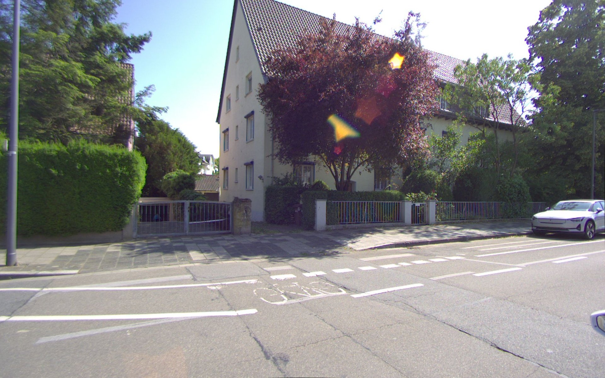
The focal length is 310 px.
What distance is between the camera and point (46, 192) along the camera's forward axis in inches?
309

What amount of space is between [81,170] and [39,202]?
1.18 metres

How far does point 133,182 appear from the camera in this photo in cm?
881

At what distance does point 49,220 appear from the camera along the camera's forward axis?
798 centimetres

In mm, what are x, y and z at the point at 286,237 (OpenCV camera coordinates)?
(-561, 1372, 9488)

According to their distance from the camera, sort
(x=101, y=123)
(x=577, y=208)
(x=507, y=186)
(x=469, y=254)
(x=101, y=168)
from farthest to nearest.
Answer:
(x=507, y=186) > (x=101, y=123) > (x=577, y=208) > (x=101, y=168) > (x=469, y=254)

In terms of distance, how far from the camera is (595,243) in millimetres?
9618

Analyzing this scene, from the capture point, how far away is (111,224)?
8.70m

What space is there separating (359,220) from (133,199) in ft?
27.2

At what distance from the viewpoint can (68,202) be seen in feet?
26.5

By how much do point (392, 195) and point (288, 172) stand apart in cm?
517

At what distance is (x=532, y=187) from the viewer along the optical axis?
20.2 metres

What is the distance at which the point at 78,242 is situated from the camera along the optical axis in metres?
7.84

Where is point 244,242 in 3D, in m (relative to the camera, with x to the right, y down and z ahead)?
(-1.69, 1.37, 8.62)

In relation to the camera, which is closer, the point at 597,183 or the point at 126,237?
the point at 126,237

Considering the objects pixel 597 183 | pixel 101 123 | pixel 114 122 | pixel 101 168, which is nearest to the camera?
pixel 101 168

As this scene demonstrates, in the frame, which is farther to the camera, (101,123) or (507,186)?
(507,186)

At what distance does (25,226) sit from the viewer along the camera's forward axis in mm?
7800

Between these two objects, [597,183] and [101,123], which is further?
[597,183]

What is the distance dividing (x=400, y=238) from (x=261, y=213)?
9.11m

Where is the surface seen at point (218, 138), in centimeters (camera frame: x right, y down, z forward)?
(-749, -441, 2681)

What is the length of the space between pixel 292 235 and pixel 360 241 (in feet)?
7.03

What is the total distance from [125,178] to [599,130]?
26.3 meters
